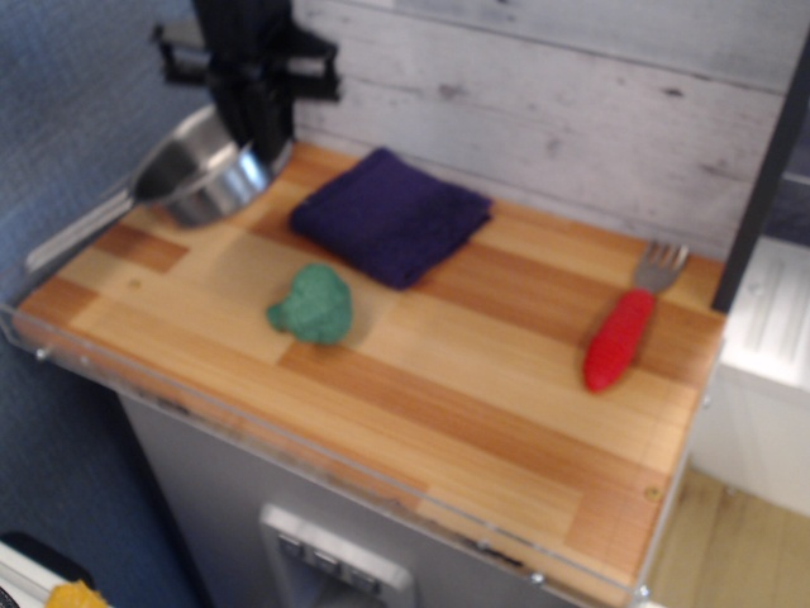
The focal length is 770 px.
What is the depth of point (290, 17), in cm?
38.9
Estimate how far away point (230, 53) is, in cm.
37.4
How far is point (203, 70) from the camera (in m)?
0.400
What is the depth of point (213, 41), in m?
0.371
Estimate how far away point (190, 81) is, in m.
0.406
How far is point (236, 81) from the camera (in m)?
0.395
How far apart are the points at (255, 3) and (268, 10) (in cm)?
1.4
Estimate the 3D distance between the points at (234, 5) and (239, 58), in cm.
2.8
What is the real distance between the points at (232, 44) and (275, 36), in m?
0.023
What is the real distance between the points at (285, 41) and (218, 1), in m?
0.037
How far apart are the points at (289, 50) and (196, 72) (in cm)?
6.0
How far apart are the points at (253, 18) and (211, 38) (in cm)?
2.5
